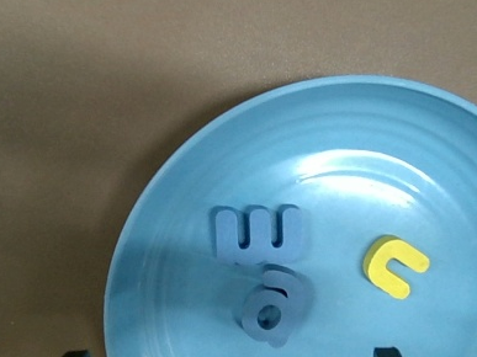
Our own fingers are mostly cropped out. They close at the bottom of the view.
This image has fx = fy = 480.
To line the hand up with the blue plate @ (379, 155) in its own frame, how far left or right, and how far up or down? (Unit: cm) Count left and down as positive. -6.0, -6.6
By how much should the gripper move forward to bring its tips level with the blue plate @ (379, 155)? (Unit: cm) 4.8
